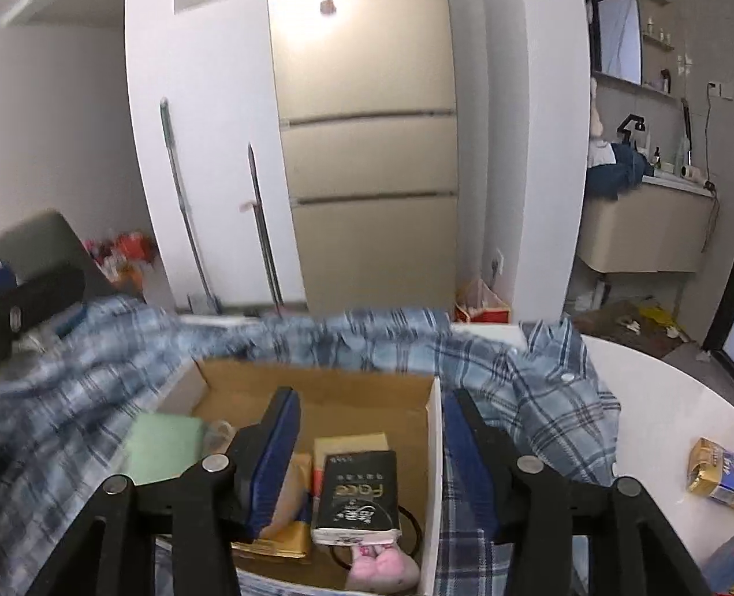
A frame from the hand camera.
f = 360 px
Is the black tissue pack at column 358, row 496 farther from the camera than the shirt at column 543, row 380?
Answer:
no
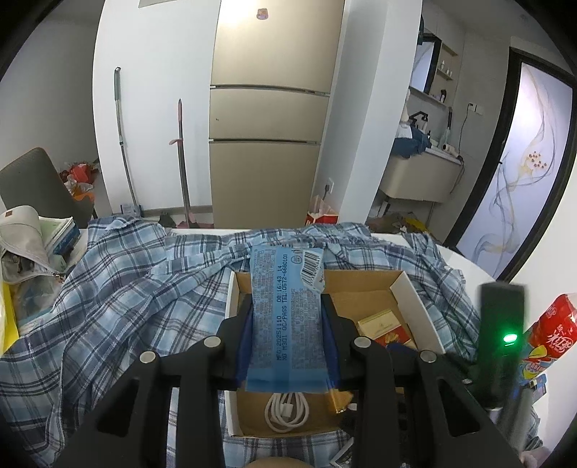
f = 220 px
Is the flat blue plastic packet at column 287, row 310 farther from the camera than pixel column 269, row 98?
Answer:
no
